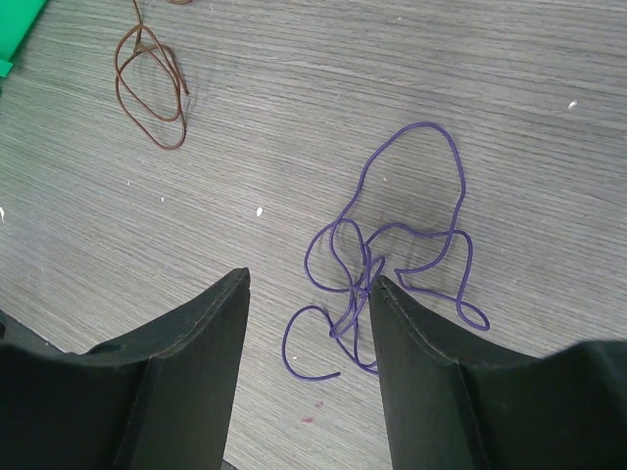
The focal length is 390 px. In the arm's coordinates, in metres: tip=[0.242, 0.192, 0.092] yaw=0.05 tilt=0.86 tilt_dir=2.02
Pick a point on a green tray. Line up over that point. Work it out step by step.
Green tray: at (21, 20)
Spot straight below the gripper: (364, 253)
Error right in the image ≈ -0.263 m
Error up in the image ≈ 0.163 m
Image right, in the arm's axes = (cos(yaw), sin(yaw)) = (cos(0.05), sin(0.05)) = (0.999, 0.050)
Image up, in the arm's axes = (-sin(yaw), cos(yaw)) = (-0.050, 0.999)
Move = error right * image right + error up * image up = -0.263 * (0.999, 0.050) + 0.163 * (-0.050, 0.999) = (-0.271, 0.150) m
Target = tip + move = (0.242, 0.192) + (-0.271, 0.150) = (-0.029, 0.342) m
Distance to move = sqrt((-0.271)^2 + 0.150^2) = 0.310 m
Already lined up (within 0.02 m)? 0.310 >= 0.02, so no
